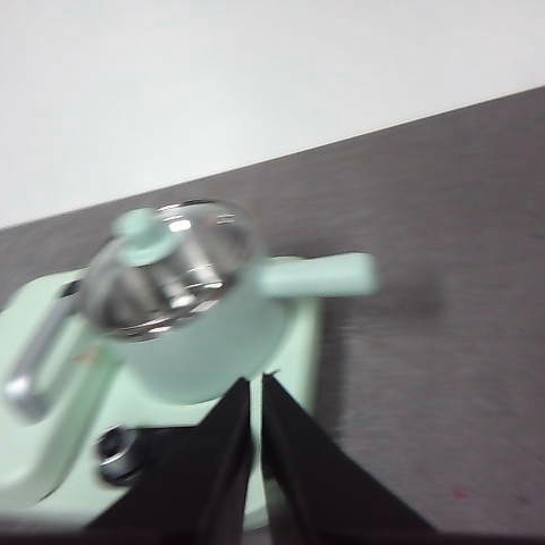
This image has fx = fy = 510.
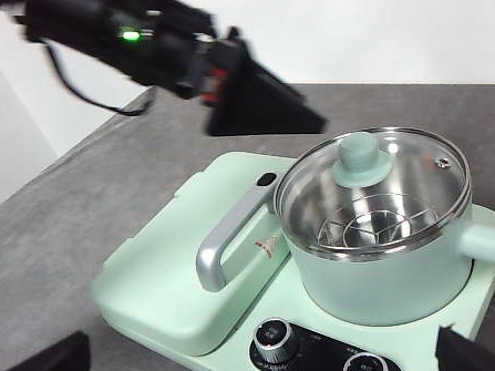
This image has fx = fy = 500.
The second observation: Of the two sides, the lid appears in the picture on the right.
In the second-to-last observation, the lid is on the left.
